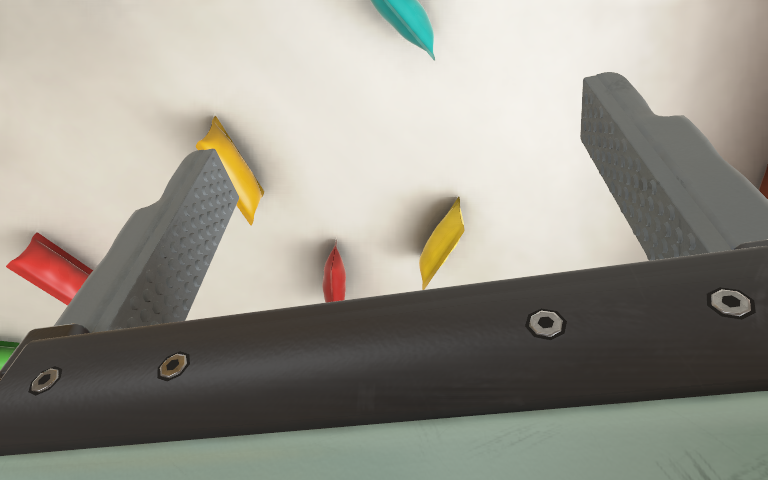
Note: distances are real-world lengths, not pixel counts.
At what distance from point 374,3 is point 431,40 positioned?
3.8 cm

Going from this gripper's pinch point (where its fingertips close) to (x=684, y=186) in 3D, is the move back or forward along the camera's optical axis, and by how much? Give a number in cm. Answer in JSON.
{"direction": "back", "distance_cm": 5.8}

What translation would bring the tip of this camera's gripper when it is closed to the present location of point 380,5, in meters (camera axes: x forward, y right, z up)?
(0.119, -0.005, 0.100)

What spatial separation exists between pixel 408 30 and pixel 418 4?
0.054ft

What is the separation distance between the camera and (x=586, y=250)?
1.401 ft

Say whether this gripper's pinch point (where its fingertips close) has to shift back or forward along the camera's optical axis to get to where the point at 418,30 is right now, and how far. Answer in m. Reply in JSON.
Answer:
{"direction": "forward", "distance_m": 0.125}

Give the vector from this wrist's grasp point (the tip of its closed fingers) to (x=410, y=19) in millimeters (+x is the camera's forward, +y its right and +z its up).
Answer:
(122, 12, 94)

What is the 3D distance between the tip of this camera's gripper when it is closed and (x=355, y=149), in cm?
22.3

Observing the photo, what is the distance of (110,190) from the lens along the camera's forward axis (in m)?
0.40

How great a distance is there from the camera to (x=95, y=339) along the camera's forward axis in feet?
0.25

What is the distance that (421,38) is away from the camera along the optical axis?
0.28 meters

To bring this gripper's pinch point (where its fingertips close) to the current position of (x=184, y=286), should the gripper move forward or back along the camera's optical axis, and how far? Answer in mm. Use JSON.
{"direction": "back", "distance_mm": 25}

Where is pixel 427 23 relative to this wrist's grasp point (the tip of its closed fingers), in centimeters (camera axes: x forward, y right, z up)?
(13.0, 2.2, 9.5)

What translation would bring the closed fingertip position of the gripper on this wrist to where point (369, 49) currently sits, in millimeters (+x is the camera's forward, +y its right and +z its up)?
(169, -13, 96)

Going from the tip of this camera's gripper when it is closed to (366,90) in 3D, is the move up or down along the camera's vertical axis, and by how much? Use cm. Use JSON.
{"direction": "up", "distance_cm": 7.4}

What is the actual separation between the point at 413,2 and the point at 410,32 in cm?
1.9

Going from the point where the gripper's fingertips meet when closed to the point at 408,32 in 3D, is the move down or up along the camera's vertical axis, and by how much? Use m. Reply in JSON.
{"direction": "up", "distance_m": 0.089}

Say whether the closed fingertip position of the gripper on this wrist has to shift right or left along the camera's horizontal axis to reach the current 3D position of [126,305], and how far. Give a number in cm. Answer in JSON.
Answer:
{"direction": "left", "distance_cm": 5.8}

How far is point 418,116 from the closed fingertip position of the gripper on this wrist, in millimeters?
209

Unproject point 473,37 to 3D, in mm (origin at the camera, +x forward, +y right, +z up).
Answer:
(312, 58, 131)
